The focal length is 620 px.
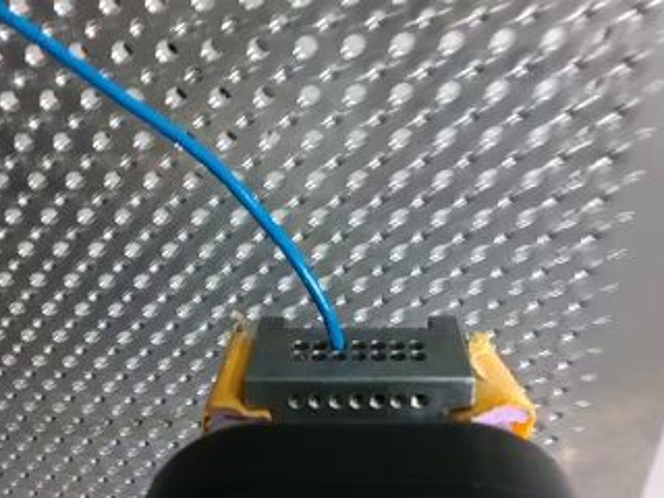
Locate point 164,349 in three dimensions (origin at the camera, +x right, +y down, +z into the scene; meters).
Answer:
(-0.098, 0.059, 0.369)

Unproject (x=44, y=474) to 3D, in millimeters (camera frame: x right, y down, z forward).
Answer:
(-206, 162, 452)

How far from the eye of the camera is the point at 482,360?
121 millimetres

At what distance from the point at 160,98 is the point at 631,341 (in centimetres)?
26.4

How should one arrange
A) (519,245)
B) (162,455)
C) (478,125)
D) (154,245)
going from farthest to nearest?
(162,455), (154,245), (519,245), (478,125)

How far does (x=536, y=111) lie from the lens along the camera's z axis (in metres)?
0.266

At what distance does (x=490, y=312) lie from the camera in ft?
1.068

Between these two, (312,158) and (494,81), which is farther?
(312,158)

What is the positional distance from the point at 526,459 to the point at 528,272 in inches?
9.58

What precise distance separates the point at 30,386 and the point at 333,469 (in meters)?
0.383

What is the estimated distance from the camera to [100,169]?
0.308m

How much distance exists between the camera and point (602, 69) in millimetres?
253

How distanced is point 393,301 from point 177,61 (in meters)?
0.157

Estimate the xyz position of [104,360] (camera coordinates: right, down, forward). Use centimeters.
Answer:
(-13.9, 6.8, 38.5)

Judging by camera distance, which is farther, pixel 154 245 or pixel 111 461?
pixel 111 461

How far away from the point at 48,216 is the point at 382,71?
0.190 metres

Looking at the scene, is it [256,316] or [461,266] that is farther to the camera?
[256,316]

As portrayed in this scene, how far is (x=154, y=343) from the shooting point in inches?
14.49

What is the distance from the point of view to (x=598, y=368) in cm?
33.7

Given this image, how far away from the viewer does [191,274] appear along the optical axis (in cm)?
33.7

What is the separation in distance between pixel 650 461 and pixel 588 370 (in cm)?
8.7

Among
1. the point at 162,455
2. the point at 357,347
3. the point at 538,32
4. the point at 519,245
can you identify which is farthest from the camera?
the point at 162,455

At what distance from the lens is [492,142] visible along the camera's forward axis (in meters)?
0.276
